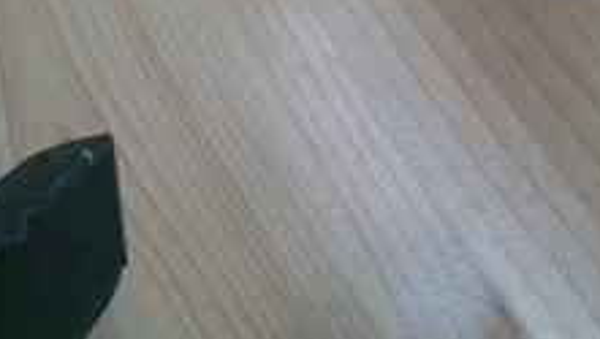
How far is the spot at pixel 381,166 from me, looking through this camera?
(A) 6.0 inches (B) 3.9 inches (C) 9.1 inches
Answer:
A
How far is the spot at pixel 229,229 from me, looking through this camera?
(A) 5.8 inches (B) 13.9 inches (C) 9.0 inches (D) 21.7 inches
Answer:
A
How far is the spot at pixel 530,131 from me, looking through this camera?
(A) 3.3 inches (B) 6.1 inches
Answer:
B
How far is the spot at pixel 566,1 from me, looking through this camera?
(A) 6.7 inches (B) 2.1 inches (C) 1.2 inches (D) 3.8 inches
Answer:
A
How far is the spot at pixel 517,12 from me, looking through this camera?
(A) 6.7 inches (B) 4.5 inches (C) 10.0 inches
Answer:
A
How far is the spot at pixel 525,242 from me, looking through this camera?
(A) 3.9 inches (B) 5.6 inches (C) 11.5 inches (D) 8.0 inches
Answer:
B
